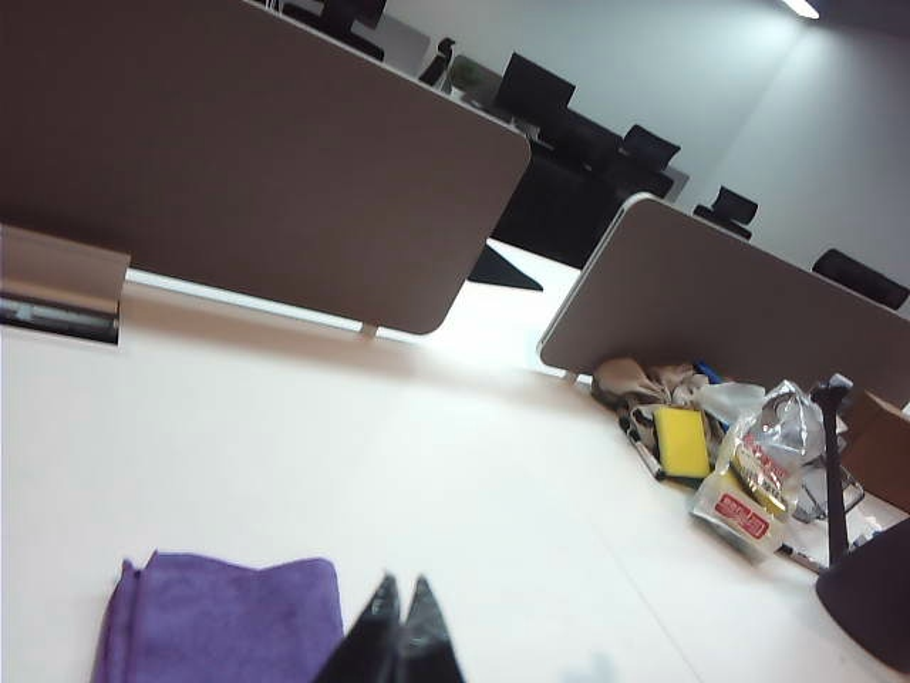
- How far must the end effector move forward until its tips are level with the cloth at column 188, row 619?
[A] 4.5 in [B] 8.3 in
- [B] 8.3 in
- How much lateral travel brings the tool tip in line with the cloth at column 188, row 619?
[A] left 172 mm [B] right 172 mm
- [A] left 172 mm
